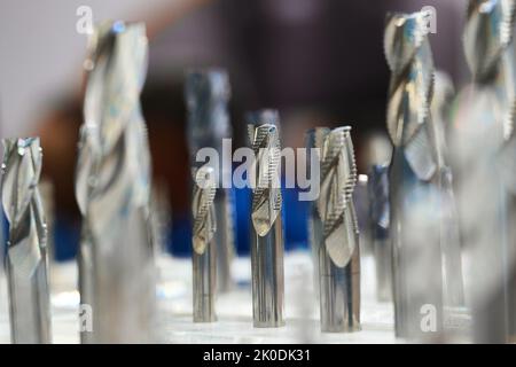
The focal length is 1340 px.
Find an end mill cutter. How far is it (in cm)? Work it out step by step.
Pixel: (266, 226)
Edge pixels: (259, 114), (268, 325)
Size in the image = √((268 − 259)² + (325 − 114)²) = 211 px
Real size ≈ 7.0 cm
Depth = focal length × real size / size in the image = 1340 × 7.0 / 211 = 44.5 cm
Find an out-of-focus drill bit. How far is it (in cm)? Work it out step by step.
Pixel: (412, 174)
Edge pixels: (405, 14), (416, 337)
Size in the image = √((416 − 405)² + (337 − 14)²) = 323 px
Real size ≈ 9.7 cm
Depth = focal length × real size / size in the image = 1340 × 9.7 / 323 = 40.2 cm
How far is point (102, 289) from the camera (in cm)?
37.1
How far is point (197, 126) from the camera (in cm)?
59.2
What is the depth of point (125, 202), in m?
0.368
